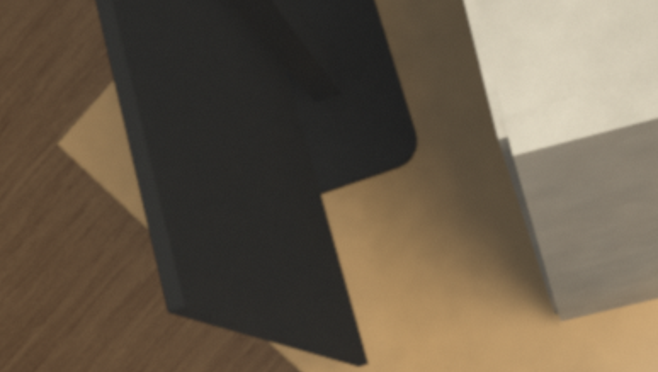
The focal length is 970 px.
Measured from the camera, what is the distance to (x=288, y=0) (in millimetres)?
777

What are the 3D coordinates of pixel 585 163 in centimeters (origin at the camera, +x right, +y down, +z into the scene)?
(9.5, -0.8, 35.2)

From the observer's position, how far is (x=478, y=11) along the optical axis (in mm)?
343

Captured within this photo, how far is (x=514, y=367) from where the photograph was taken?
79.8cm

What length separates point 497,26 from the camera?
13.36 inches

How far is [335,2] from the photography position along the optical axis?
91.5 centimetres

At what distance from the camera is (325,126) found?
2.909ft

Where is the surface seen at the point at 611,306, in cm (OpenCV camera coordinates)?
(23.0, 9.8, 76.9)

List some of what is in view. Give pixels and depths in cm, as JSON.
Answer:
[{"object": "monitor", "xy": [230, 87], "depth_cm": 61.8}]

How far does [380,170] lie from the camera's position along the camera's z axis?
0.863 metres

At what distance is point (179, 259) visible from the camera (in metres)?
0.428
